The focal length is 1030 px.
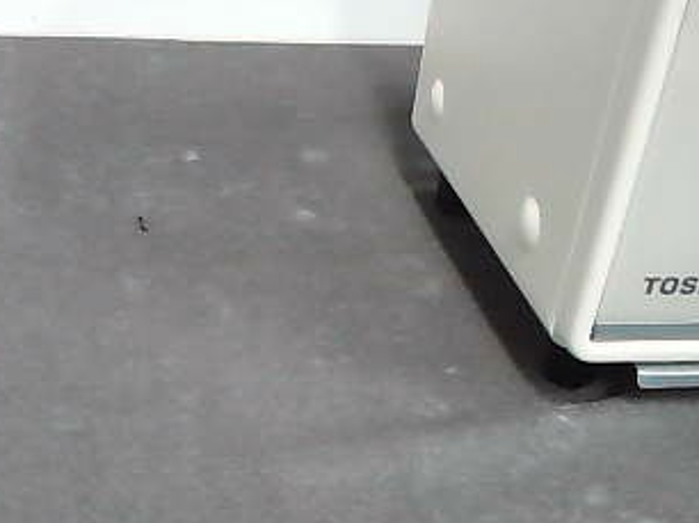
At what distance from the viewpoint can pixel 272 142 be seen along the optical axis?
57.1 centimetres

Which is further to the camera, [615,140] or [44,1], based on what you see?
[44,1]

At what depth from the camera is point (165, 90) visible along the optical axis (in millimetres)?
629

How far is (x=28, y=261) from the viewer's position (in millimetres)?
427

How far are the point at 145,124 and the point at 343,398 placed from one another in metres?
0.270

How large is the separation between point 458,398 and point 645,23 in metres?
0.140

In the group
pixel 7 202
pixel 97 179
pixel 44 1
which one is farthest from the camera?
pixel 44 1

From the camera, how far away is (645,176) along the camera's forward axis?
0.324 metres

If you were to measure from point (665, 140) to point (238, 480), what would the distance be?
16.3 centimetres

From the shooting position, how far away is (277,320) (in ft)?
1.337

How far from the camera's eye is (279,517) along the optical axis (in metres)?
0.308

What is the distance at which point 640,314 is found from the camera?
1.156 feet

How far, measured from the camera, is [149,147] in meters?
0.551

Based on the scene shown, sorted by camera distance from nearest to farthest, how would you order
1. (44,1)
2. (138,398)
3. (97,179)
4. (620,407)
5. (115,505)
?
(115,505) < (138,398) < (620,407) < (97,179) < (44,1)

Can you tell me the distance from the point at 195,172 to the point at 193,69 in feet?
0.534

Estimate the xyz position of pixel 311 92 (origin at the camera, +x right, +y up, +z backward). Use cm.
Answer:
(-2.4, 10.3, -64.8)

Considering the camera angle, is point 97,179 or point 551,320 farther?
point 97,179

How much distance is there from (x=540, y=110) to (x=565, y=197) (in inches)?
1.45

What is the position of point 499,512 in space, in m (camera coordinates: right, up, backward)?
(0.046, -0.078, -0.322)

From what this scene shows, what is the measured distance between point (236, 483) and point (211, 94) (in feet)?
1.167

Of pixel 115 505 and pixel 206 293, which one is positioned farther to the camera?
pixel 206 293

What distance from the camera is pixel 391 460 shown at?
1.111 ft

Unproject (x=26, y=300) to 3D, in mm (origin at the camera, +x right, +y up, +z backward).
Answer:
(-128, -15, -401)
